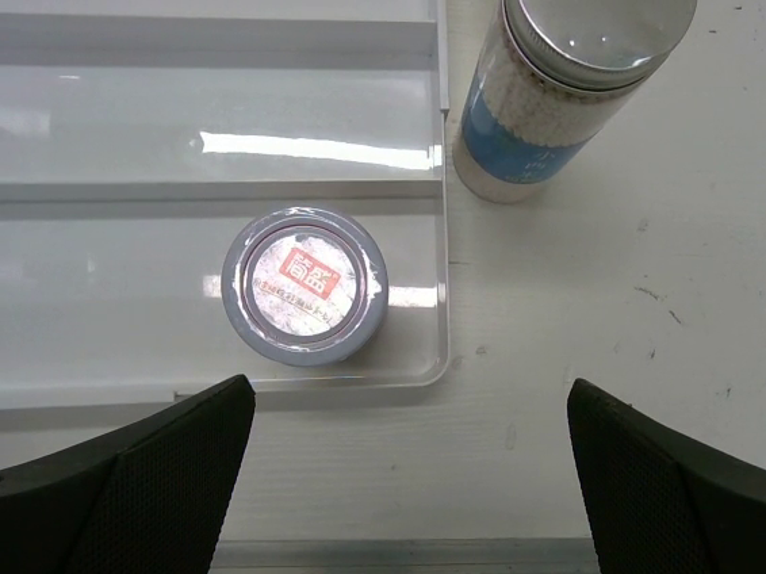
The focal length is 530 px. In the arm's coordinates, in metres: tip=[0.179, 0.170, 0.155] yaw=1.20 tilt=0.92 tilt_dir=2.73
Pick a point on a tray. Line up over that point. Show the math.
Tray: pixel (121, 257)
Spot straight below the gripper: (407, 370)
Gap right in the picture: about -0.154 m
Gap up in the picture: about 0.059 m
Picture right, in the arm's axes = (cos(yaw), sin(yaw)) = (cos(1.20), sin(1.20)) = (0.362, 0.932)
Picture up, in the arm's axes = (-sin(yaw), cos(yaw)) = (-0.932, 0.362)
Move = gap right * picture right + gap up * picture up = -0.154 * (0.362, 0.932) + 0.059 * (-0.932, 0.362) = (-0.111, -0.122) m
Target = tip + move = (0.179, 0.170) + (-0.111, -0.122) = (0.068, 0.048) m
Length of the move = sqrt((-0.111)^2 + (-0.122)^2) = 0.165 m
Lined up before moving (within 0.02 m)? 0.165 >= 0.02, so no
